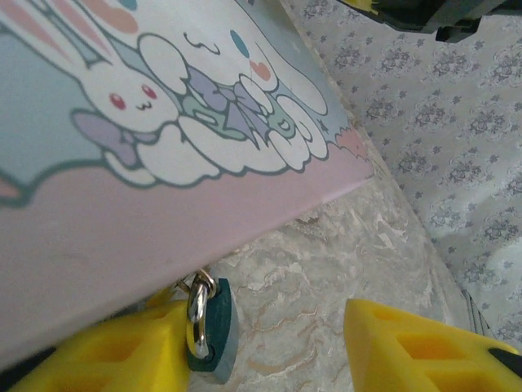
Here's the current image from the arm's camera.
**Question:** is the tiny dark padlock at x=215, y=331 more right than the gripper fingers
Return a boolean.
**Answer:** false

